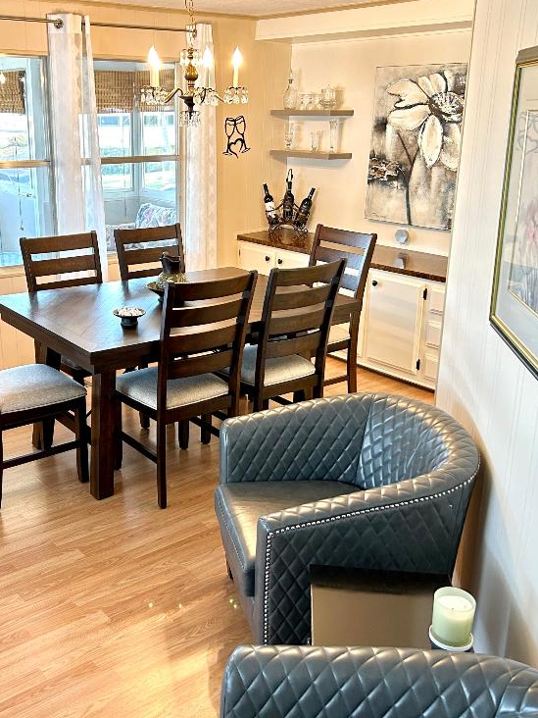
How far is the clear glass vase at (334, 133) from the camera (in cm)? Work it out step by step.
Endpoints: (334, 118), (335, 153)
Actual size ≈ 24.9 cm
Apparent size = √((335 - 334)² + (153 - 118)²) = 35 px
Focal length ≈ 750 px
Distance from the camera = focal length · actual size / apparent size = 750 · 24.9 / 35 = 533.6 cm
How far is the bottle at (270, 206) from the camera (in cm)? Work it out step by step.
Endpoints: (265, 183), (274, 228)
Actual size ≈ 35.8 cm
Apparent size = √((274 - 265)² + (228 - 183)²) = 46 px
Distance from the camera = focal length · actual size / apparent size = 750 · 35.8 / 46 = 583.7 cm
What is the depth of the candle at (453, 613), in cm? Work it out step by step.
Endpoints: (453, 586), (453, 648)
Actual size ≈ 13.6 cm
Apparent size = 648 - 586 = 62 px
Distance from the camera = focal length · actual size / apparent size = 750 · 13.6 / 62 = 164.5 cm
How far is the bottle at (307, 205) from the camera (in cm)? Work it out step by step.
Endpoints: (312, 187), (302, 222)
Actual size ≈ 27.0 cm
Apparent size = √((312 - 302)² + (222 - 187)²) = 36 px
Distance from the camera = focal length · actual size / apparent size = 750 · 27.0 / 36 = 562.5 cm
